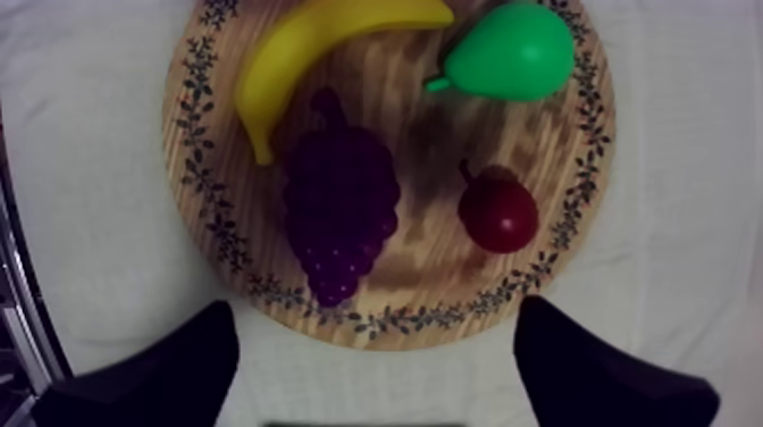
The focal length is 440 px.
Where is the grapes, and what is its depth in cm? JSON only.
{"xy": [337, 206], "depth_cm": 23.1}
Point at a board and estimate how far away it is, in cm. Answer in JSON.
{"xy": [204, 170], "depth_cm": 24.9}
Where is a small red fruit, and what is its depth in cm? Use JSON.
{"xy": [497, 214], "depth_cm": 25.6}
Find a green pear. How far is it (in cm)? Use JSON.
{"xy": [511, 55], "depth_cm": 22.5}
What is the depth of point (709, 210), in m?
0.333
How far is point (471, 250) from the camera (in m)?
0.292
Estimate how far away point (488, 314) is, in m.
0.303
